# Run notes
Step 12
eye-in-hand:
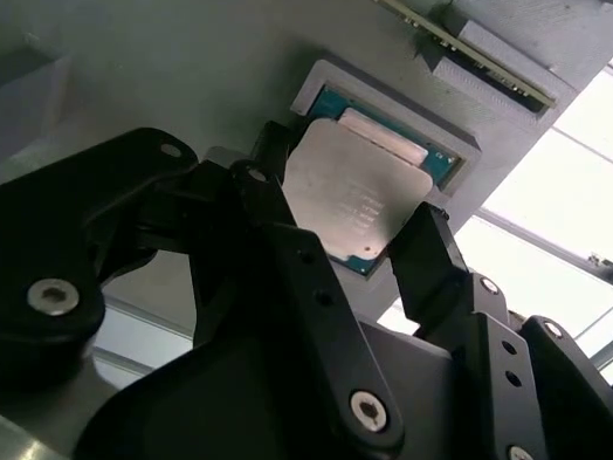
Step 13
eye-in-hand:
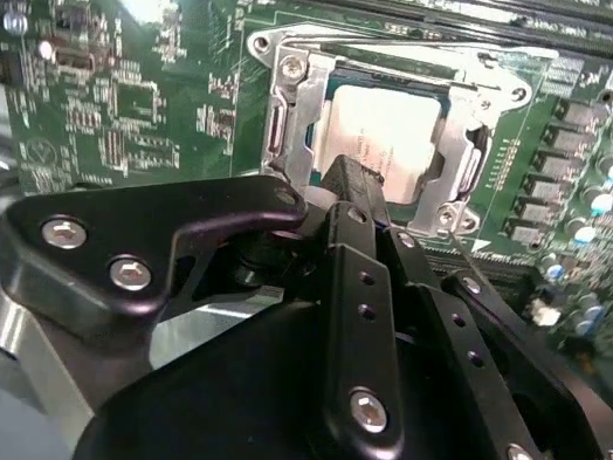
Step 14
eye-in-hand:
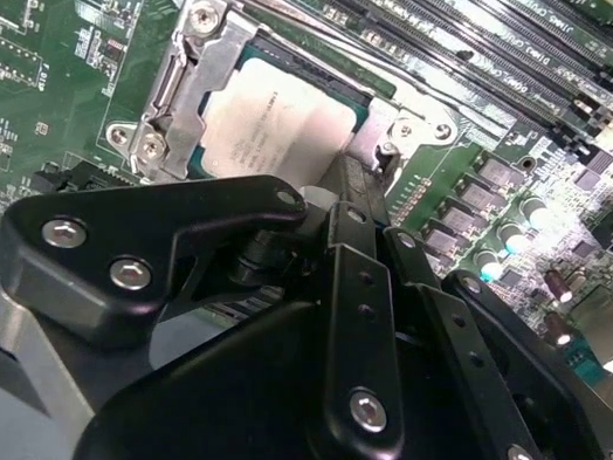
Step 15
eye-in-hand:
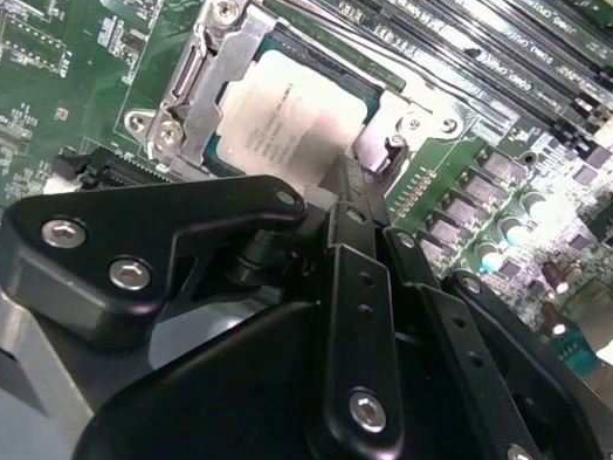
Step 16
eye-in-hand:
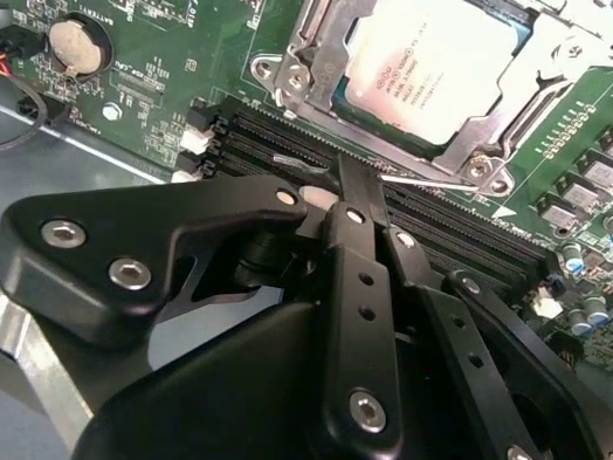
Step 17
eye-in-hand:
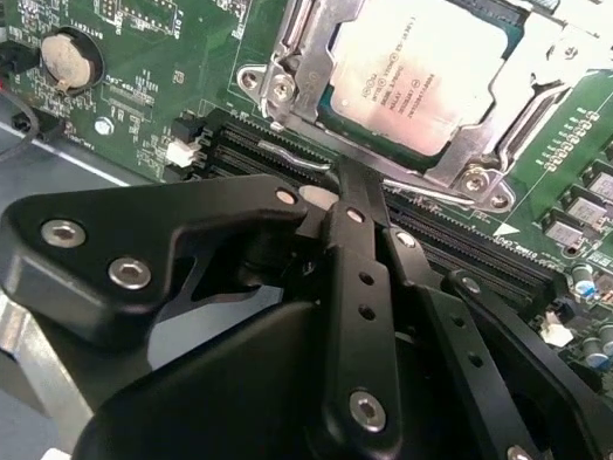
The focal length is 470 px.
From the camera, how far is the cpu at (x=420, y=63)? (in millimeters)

131 millimeters.

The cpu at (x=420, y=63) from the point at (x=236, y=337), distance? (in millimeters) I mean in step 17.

95 millimeters.

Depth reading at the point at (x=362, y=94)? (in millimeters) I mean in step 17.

141 millimeters.

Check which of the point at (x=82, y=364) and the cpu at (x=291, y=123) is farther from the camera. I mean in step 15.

The cpu at (x=291, y=123).

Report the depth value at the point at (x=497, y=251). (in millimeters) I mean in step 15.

178 millimeters.

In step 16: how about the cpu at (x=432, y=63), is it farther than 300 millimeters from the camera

No.

